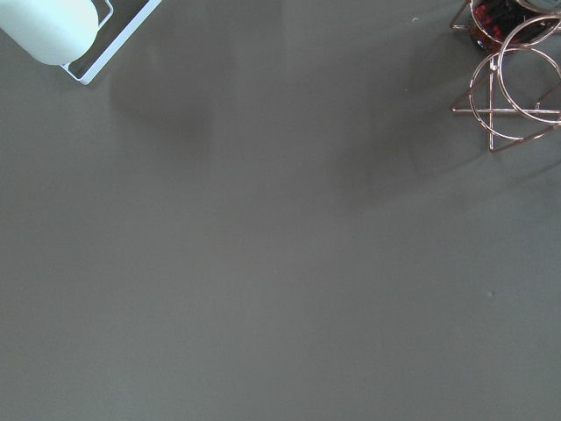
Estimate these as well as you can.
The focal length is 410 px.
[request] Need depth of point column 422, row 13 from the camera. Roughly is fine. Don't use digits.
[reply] Forty-four centimetres
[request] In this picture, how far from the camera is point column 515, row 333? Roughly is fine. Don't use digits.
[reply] Forty-two centimetres
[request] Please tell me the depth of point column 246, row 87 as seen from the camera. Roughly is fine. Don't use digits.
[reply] Forty-five centimetres
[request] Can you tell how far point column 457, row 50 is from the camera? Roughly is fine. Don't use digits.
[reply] Forty-three centimetres
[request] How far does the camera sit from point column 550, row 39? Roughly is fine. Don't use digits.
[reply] Forty-three centimetres
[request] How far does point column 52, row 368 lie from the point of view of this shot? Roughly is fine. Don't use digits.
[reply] Forty-five centimetres
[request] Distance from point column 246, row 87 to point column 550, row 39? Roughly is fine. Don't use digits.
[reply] Thirty-two centimetres
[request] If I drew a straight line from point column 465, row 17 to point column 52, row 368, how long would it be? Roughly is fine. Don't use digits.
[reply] Fifty-nine centimetres
